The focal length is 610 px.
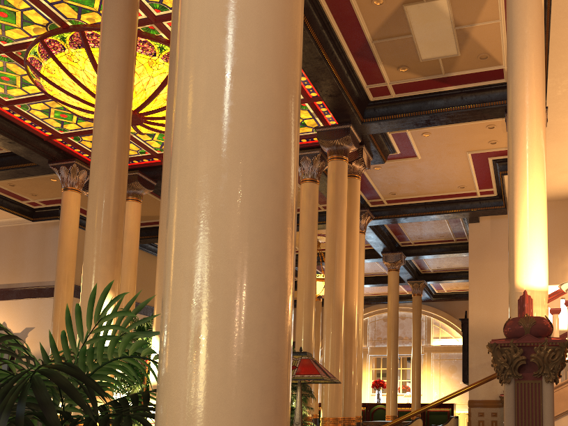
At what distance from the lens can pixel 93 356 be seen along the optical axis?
1.85 metres

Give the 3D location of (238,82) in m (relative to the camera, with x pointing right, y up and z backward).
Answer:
(-0.12, 0.32, -1.68)

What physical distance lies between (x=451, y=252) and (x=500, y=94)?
915cm

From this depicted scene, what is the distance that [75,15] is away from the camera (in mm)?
9101

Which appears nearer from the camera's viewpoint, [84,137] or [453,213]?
[84,137]

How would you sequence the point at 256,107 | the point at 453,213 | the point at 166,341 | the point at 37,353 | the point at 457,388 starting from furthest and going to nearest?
the point at 457,388 > the point at 37,353 > the point at 453,213 > the point at 256,107 > the point at 166,341

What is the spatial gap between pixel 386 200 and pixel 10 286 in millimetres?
10585

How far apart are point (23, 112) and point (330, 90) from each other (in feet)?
18.3

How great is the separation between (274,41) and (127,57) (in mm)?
5367

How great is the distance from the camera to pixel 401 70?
9.81m

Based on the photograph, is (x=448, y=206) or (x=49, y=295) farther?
(x=49, y=295)

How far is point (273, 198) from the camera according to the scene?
1.63 meters

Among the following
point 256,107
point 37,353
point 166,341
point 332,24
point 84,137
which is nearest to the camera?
point 166,341

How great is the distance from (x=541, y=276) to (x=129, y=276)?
9.41 metres

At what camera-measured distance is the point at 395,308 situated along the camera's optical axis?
18.0m

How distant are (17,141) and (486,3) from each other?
8634 mm

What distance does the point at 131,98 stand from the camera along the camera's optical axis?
22.1 ft

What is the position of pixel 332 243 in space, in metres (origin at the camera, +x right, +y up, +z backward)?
(0.81, -0.51, -10.39)

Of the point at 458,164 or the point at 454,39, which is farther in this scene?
the point at 458,164

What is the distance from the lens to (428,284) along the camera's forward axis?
23843mm

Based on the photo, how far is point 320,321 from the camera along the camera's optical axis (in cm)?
2324

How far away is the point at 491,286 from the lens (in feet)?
48.6

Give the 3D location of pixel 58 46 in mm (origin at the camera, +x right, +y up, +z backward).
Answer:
(-3101, 2204, -9459)
